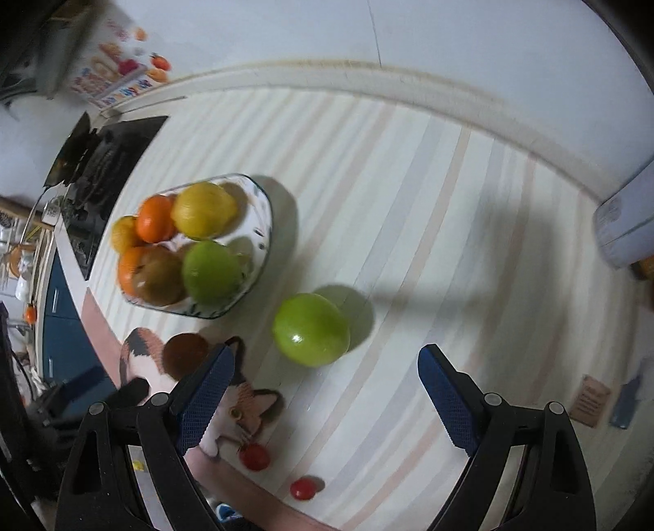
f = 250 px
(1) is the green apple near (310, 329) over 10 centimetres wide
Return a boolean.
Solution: false
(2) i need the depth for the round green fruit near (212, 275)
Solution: 20.8 centimetres
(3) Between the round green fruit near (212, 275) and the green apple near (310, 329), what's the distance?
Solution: 10.1 centimetres
